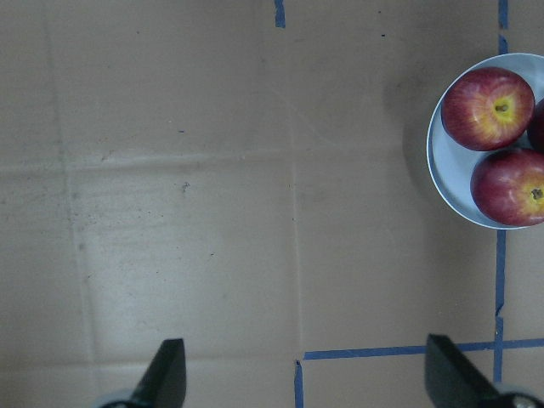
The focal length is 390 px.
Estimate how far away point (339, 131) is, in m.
0.430
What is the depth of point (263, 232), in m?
0.447
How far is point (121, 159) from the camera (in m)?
0.435
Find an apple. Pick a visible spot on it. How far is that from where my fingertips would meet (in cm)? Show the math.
Where the fingertips would meet: pixel (303, 347), depth ≈ 16.0 cm
Apple: pixel (488, 106), depth ≈ 35.5 cm
Forward = object depth − fingertip depth = 35.5 − 16.0 = 19.5 cm
Right of the fingertips ≈ 18.2 cm
Down from the fingertips ≈ -14.7 cm
Total distance = √(forward² + right² + down²) = √(19.5² + 18.2² + (-14.7)²) = 30.5 cm
